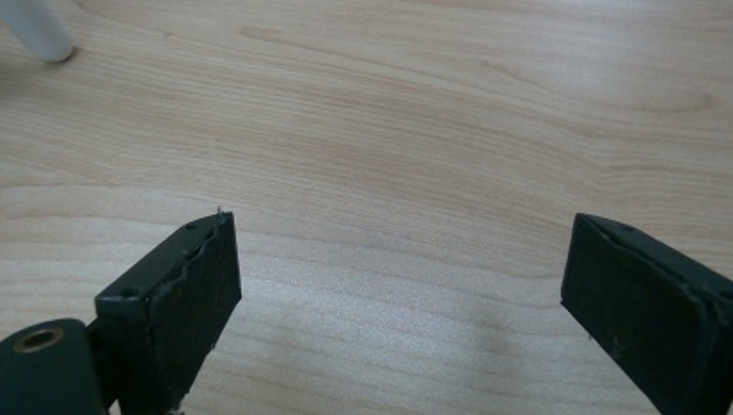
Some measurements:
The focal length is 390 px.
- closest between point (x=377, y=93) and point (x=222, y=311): point (x=222, y=311)
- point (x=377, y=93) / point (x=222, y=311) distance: 0.12 metres
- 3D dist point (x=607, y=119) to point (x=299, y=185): 0.13 metres
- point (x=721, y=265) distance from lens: 0.13 metres
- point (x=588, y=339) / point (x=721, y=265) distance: 0.06 metres
